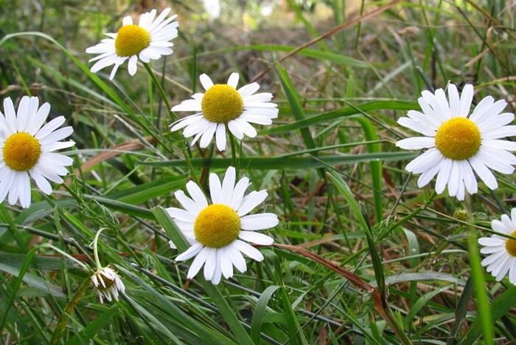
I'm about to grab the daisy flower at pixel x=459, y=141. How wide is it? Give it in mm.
40 mm

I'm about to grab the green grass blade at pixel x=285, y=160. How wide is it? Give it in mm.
5 mm

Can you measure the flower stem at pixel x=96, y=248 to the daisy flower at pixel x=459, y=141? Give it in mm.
122 mm

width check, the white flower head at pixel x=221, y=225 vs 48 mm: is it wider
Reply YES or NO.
NO

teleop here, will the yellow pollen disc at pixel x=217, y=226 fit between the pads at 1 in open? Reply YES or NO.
YES

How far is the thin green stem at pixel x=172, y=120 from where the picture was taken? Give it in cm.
35.3 cm

